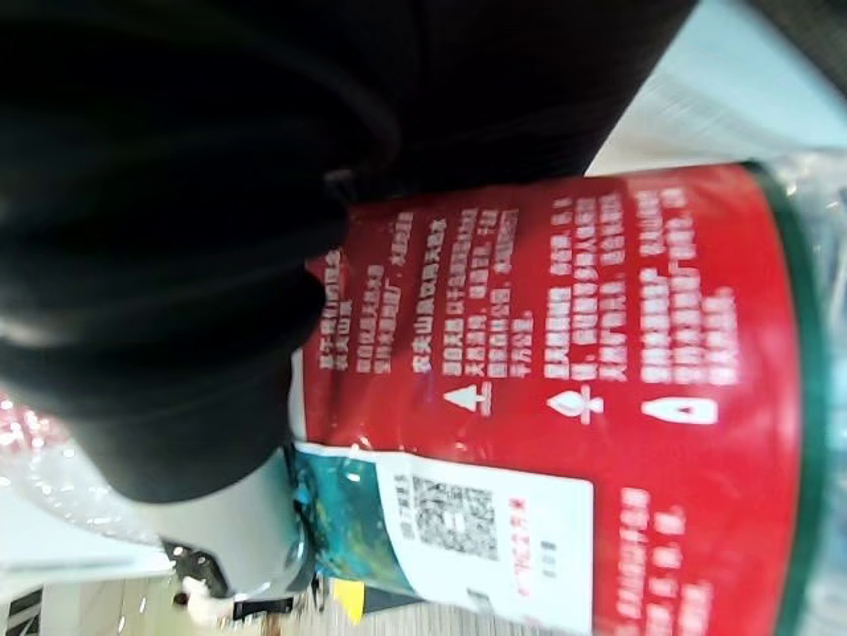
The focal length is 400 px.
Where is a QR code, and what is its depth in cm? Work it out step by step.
Location: (454, 516)
Opposite edges: (415, 511), (496, 526)
Apparent span = √((496 − 415)² + (526 − 511)²) = 82 px
True span ≈ 1.3 cm
Depth = focal length × true span / apparent span = 400 × 1.3 / 82 = 6.3 cm
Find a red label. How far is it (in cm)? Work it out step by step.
Location: (592, 330)
Opposite edges: (306, 400), (800, 400)
Apparent span = 800 − 306 = 494 px
True span ≈ 6.8 cm
Depth = focal length × true span / apparent span = 400 × 6.8 / 494 = 5.5 cm
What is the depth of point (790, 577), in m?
0.047
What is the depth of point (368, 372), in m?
0.066
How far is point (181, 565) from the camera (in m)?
0.067
